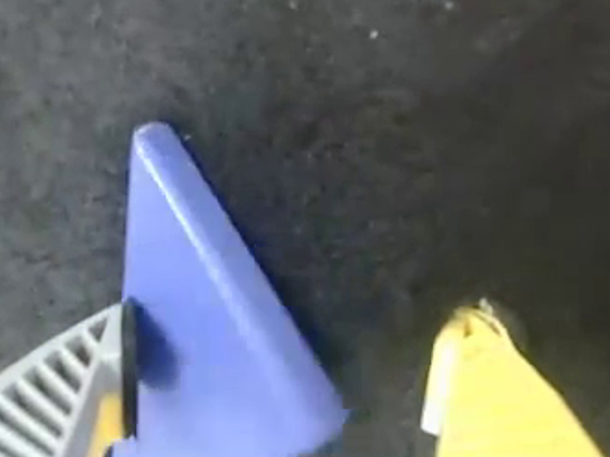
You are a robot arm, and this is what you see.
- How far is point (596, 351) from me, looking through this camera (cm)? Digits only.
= 12.7
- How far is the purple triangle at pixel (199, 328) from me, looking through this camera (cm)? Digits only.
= 11.5
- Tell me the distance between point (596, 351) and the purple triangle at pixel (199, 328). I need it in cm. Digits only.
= 5.6
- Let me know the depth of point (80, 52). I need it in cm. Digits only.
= 10.9
